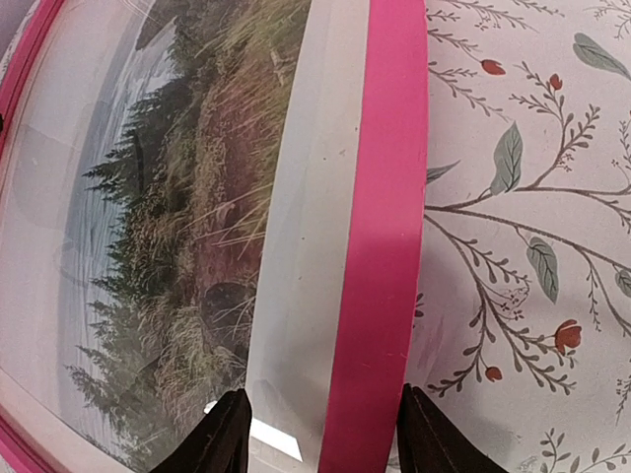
Query: Determine whether pixel (407, 73) is positioned farther from the camera than pixel (104, 187). True or false?
Result: false
Query: How much more distant from the viewpoint is pixel (147, 167) than pixel (522, 346)?
Result: 0.044 metres
Query: How far do you reckon pixel (525, 128) is from pixel (522, 346)?
Result: 0.078 metres
Query: Report the depth value at pixel (431, 349).
Result: 0.104 metres
